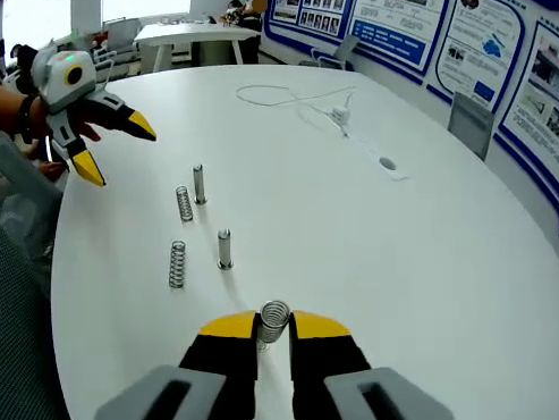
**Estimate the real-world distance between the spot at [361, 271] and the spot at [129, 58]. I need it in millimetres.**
3238 mm

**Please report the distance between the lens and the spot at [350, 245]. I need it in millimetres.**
301 mm

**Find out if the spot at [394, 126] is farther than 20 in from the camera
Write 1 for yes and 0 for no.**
1

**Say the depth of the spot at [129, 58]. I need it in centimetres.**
204.9 cm

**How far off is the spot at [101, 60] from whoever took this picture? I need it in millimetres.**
1675 mm

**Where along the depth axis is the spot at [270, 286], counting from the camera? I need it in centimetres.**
24.6 cm

